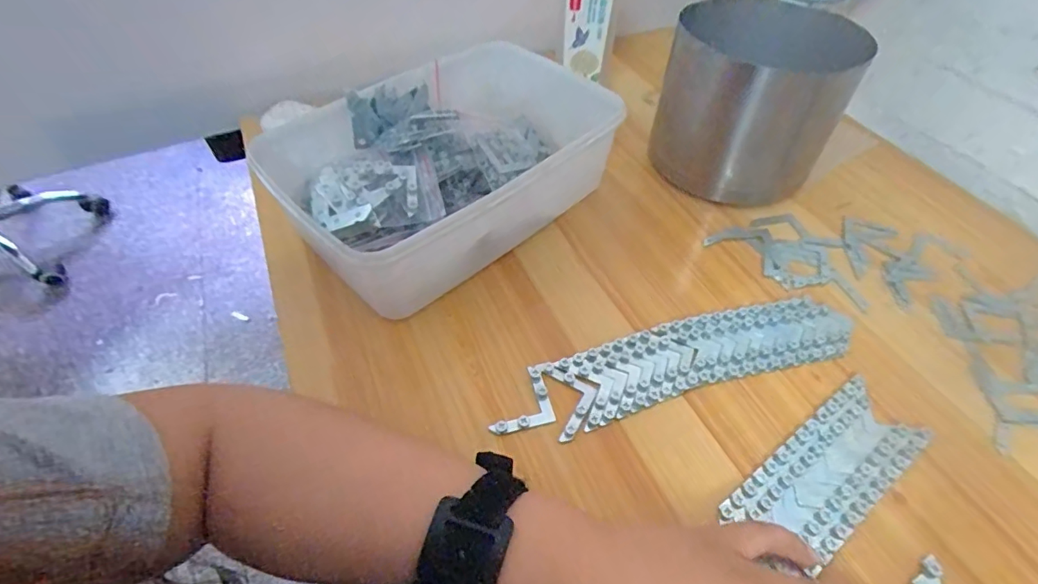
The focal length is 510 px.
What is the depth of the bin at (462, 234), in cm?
42.2
